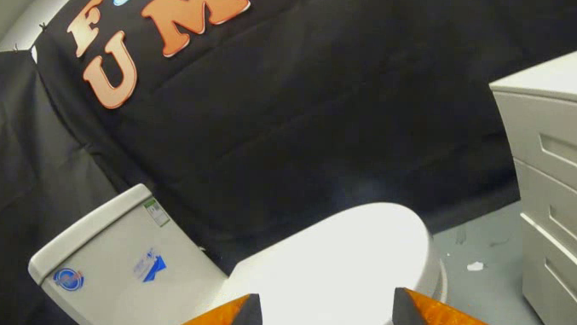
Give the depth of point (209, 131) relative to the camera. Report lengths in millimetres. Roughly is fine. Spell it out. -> One thousand one hundred eighty-one millimetres
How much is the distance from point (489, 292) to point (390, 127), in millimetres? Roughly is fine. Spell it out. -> Eight hundred forty-two millimetres
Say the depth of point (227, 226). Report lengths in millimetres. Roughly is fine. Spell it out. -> One thousand four hundred millimetres
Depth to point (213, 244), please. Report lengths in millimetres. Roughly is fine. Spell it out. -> One thousand four hundred seventy-five millimetres
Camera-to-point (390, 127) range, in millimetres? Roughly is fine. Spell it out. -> One thousand sixty-four millimetres
